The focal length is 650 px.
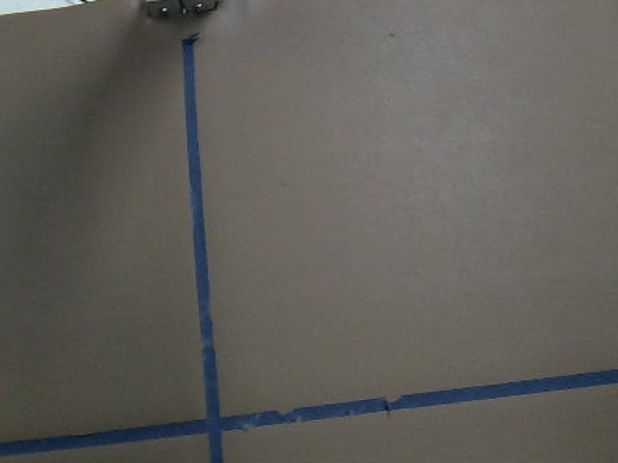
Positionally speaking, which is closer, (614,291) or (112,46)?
(614,291)

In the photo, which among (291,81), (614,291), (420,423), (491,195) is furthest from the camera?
(291,81)

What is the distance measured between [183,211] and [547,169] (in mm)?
297

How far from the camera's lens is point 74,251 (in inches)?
20.31

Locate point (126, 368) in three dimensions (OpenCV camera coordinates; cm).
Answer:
(-13.6, 10.2, 47.9)

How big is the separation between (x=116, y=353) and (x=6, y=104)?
252mm

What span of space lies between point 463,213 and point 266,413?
218 millimetres

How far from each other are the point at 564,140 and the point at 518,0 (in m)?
0.147

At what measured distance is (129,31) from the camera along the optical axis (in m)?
0.595

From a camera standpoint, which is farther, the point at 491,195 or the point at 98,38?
the point at 98,38

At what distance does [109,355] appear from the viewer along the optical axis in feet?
1.586

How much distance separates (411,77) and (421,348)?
0.780ft

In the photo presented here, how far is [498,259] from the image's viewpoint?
0.501 m

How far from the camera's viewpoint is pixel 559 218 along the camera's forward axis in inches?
20.13

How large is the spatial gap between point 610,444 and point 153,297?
13.72 inches

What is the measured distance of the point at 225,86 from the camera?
56.9 cm

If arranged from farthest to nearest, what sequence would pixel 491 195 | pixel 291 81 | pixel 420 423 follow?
pixel 291 81 → pixel 491 195 → pixel 420 423

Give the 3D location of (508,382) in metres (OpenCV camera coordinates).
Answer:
(0.144, 0.109, 0.465)

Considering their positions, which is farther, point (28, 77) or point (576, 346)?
point (28, 77)

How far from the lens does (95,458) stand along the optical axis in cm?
45.6

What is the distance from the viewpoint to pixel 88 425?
46.5 cm

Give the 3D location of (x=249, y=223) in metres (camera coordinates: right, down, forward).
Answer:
(-0.048, -0.007, 0.519)

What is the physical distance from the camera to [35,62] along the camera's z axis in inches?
23.06
